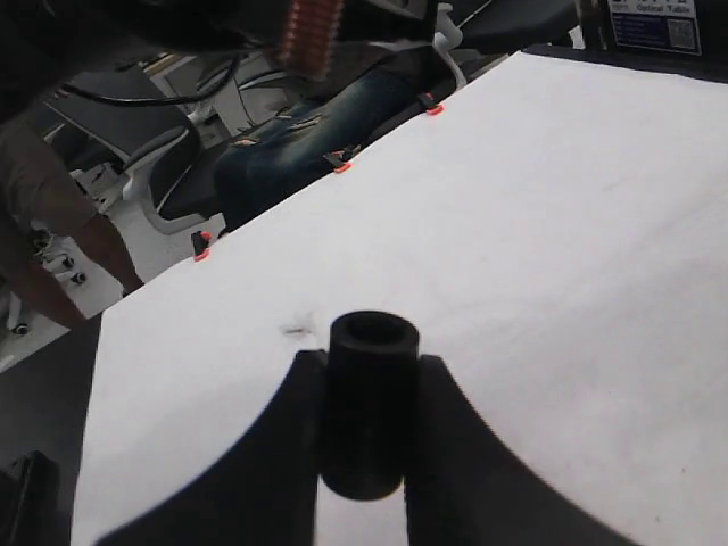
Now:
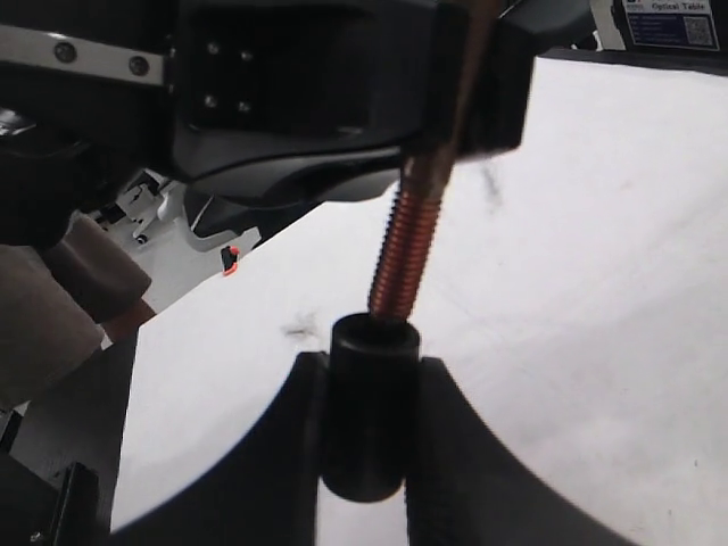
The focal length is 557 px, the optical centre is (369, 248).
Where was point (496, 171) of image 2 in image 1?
[480, 165]
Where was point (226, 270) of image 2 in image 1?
[197, 255]
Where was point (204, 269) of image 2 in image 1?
[169, 253]
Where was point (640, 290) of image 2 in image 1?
[627, 290]
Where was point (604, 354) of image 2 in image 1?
[591, 354]
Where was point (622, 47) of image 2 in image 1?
[604, 46]
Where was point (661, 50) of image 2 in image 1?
[646, 51]
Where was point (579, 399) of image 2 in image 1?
[565, 399]
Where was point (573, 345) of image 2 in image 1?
[559, 343]
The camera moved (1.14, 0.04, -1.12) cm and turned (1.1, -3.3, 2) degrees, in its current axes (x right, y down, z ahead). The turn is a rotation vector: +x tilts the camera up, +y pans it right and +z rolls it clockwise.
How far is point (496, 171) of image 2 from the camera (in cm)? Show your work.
Same point in image 1: (480, 165)
Lens distortion: small
With the camera's turn undone = (480, 165) rotated by (-1.1, 3.3, -2) degrees = (511, 170)
Shift in x = 511 - 496 = 15 px
Pixels from centre = 511 - 369 = 142 px
Depth = (focal length · move right - pixels from centre · move ahead) / shift = (557 · 1.14 - 142 · (-1.12)) / 15 = (634.98 - (-159.04)) / 15 = 794.02 / 15 = 52.9 cm
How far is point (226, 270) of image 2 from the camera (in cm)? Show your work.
Same point in image 1: (197, 255)
Lens distortion: small
With the camera's turn undone = (197, 255) rotated by (-1.1, 3.3, -2) degrees = (232, 271)
Shift in x = 232 - 226 = 6 px, too small to triangulate
Depth ≈ 69.1 cm
